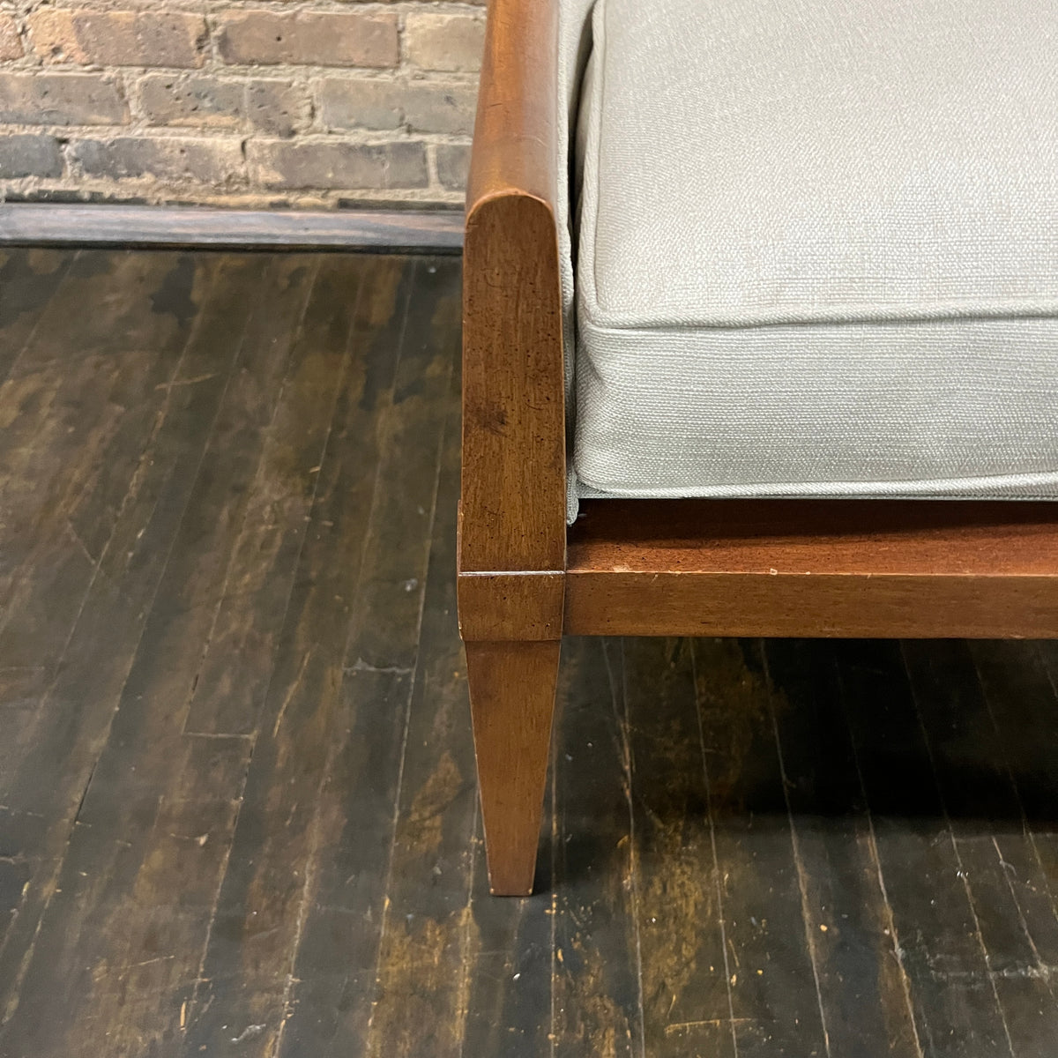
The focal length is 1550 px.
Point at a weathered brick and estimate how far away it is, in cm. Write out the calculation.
Location: (338, 165)
Opposite edges: (249, 160), (427, 167)
Size in pixels = √((427 − 249)² + (167 − 160)²) = 178 px
True size ≈ 18.8 cm
Distance from the camera = focal length × true size ÷ size in pixels = 1550 × 18.8 ÷ 178 = 163.7 cm
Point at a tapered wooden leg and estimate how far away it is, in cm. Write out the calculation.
Location: (512, 750)
Opposite edges: (510, 894), (512, 642)
Size in pixels = √((512 − 510)² + (894 − 642)²) = 252 px
True size ≈ 16.9 cm
Distance from the camera = focal length × true size ÷ size in pixels = 1550 × 16.9 ÷ 252 = 103.9 cm
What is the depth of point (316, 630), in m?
1.319
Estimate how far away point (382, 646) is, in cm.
130.9
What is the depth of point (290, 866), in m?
1.187
